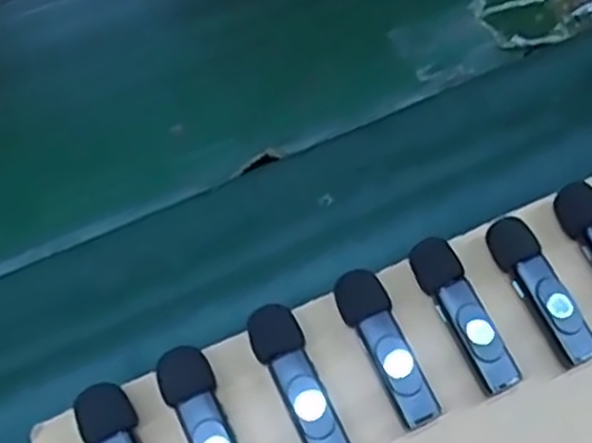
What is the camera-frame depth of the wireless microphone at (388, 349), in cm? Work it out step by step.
Edges: (346, 273), (423, 425)
Real size across the line of sight ≈ 6.6 cm
Size in pixels = √((423 - 346)² + (425 - 273)²) = 170 px
Focal length ≈ 780 px
Depth = focal length × real size / size in pixels = 780 × 6.6 / 170 = 30.3 cm
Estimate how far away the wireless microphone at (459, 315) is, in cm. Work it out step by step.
Edges: (422, 240), (503, 390)
Real size across the line of sight ≈ 6.8 cm
Size in pixels = √((503 - 422)² + (390 - 240)²) = 170 px
Depth = focal length × real size / size in pixels = 780 × 6.8 / 170 = 31.2 cm
